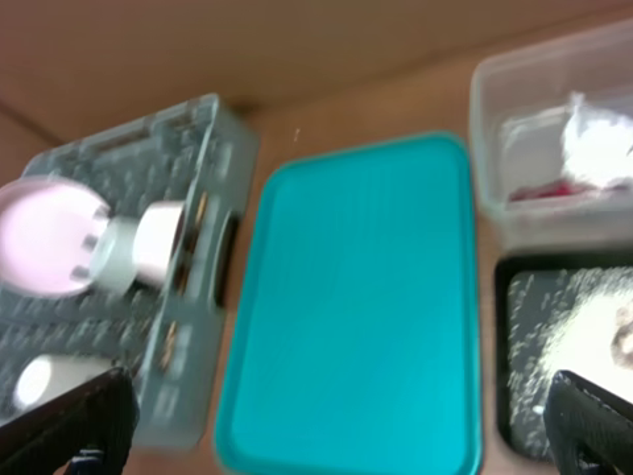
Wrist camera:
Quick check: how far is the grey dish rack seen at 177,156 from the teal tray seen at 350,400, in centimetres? 50.7
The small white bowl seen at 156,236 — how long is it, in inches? 4.4
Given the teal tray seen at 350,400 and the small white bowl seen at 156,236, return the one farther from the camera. small white bowl
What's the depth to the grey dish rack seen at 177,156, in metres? 0.735
